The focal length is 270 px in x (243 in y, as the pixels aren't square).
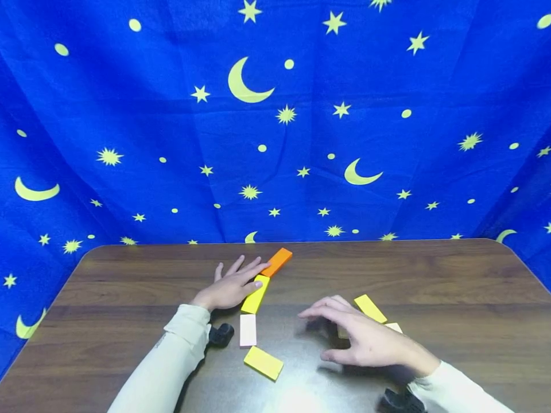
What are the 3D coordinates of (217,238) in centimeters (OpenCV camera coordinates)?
(-14.3, 8.7, 65.9)

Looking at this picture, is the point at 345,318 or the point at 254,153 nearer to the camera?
the point at 345,318

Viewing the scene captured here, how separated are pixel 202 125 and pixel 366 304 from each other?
469 mm

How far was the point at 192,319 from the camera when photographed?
1.410ft

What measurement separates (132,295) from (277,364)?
336mm

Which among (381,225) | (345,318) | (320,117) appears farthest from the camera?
(381,225)

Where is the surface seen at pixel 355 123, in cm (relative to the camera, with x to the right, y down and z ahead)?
(13.1, -15.2, 45.7)

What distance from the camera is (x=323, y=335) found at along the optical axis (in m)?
0.499

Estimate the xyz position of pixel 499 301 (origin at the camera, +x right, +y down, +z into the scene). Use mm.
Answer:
(429, 203, 552)

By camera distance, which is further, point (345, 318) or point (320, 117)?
point (320, 117)

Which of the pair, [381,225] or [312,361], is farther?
[381,225]

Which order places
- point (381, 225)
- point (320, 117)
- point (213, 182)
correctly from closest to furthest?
point (320, 117) → point (213, 182) → point (381, 225)

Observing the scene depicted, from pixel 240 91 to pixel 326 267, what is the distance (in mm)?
437

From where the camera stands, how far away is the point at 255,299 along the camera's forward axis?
1.748 feet

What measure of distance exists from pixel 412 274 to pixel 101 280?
2.234 ft

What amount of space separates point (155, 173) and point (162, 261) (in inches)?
9.76

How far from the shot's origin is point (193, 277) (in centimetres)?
58.8

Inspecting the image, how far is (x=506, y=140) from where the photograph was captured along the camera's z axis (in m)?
0.498

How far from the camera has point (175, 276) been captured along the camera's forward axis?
1.938 ft

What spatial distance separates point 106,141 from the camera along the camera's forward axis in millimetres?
446

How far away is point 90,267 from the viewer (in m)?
0.614

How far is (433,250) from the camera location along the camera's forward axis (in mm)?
644

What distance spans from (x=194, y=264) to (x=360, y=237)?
1.307 feet
